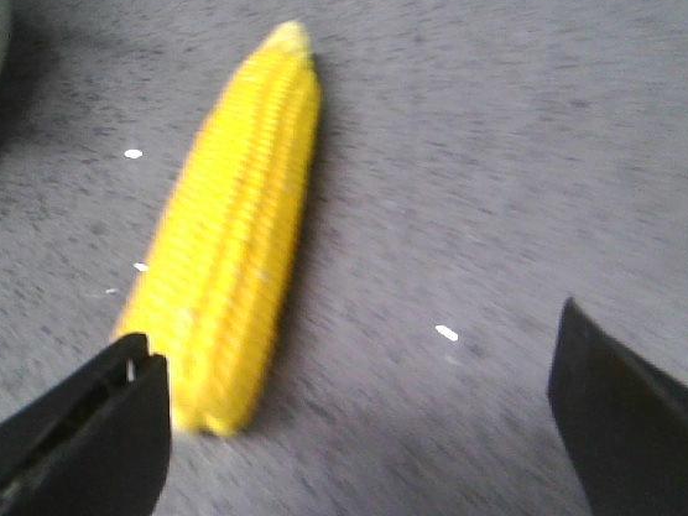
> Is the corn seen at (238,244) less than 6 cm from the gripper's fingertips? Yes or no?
No
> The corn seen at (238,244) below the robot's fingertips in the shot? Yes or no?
No
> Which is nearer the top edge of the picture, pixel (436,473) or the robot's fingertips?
The robot's fingertips
